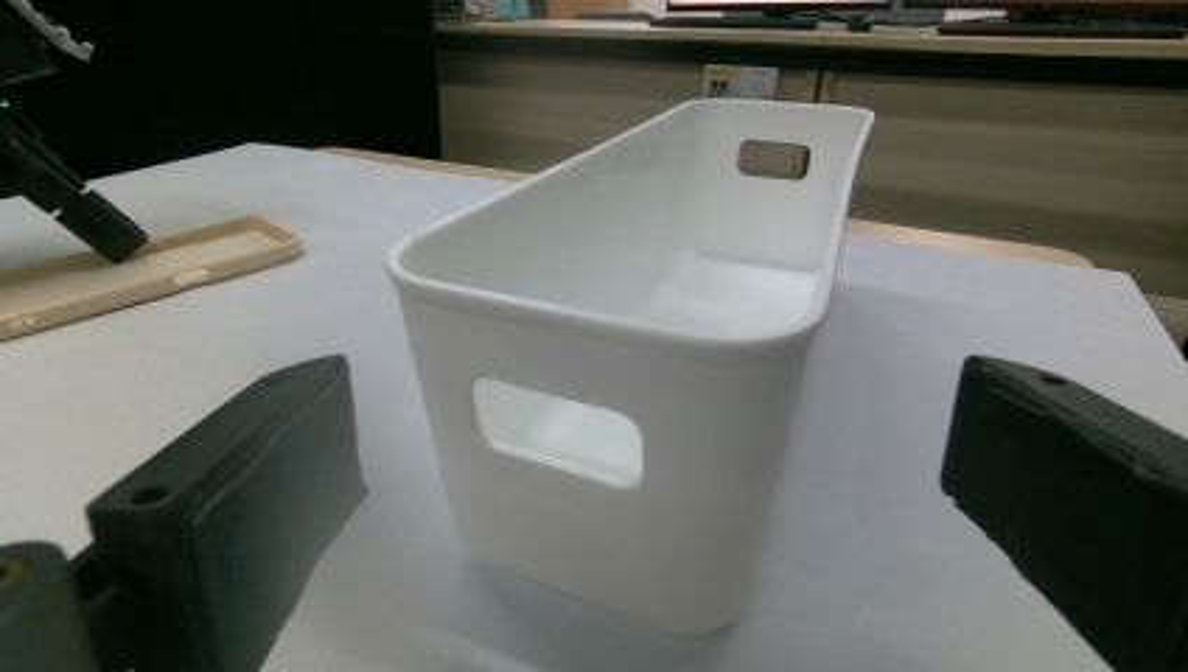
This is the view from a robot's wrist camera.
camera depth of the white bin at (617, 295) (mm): 292
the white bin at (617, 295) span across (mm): 89
